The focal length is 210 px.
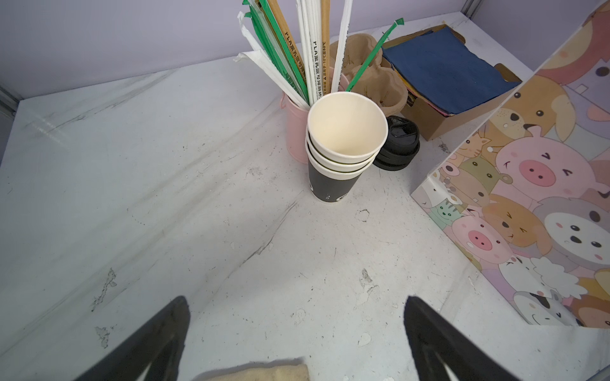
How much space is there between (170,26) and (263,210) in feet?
1.40

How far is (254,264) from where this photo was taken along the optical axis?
0.30 m

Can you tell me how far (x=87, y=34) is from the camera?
1.357 ft

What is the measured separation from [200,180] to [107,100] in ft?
0.94

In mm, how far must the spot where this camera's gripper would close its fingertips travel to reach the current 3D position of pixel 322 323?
212

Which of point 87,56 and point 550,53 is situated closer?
point 87,56

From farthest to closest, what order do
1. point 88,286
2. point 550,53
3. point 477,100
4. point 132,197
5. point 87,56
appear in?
point 550,53 → point 87,56 → point 477,100 → point 132,197 → point 88,286

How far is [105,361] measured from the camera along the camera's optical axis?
0.199 feet

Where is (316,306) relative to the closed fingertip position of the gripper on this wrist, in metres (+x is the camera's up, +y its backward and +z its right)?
(-0.096, -0.185, 0.022)

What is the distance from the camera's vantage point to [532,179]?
0.20m

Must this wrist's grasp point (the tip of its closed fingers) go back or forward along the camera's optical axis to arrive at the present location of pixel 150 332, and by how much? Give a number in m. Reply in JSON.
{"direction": "back", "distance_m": 0.024}

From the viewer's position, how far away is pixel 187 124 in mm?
414

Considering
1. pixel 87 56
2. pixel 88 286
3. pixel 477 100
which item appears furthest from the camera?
pixel 87 56

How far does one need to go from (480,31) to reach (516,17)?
8.7 cm

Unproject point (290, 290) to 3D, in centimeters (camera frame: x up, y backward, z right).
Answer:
(-13.0, -28.8, -1.3)

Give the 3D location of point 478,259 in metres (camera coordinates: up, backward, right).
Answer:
(-0.094, -0.298, 0.249)

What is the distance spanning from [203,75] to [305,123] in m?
0.32

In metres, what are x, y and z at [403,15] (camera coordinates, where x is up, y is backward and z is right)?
(0.460, -0.608, 0.296)

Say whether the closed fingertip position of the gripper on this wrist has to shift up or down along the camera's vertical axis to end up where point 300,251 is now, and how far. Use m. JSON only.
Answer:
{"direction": "down", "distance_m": 0.036}

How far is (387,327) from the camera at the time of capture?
0.27m

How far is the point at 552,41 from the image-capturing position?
52.4cm

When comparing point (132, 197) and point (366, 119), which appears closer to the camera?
point (366, 119)

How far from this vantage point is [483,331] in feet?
0.89

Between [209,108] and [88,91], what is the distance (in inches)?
10.27

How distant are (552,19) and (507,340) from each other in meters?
0.70

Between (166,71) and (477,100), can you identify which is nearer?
(477,100)

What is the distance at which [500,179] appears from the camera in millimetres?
223
